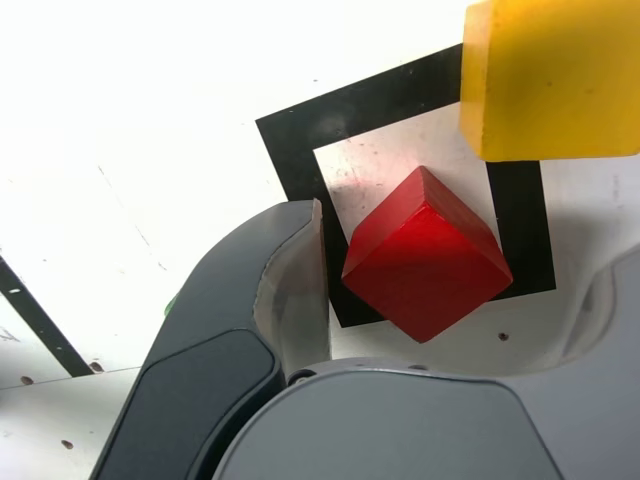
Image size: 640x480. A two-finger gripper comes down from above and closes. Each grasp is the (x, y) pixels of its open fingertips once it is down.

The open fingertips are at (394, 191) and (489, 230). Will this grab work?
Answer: No

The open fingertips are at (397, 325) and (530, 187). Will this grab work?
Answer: Yes

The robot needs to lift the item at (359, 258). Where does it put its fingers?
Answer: [[348, 292], [517, 183]]

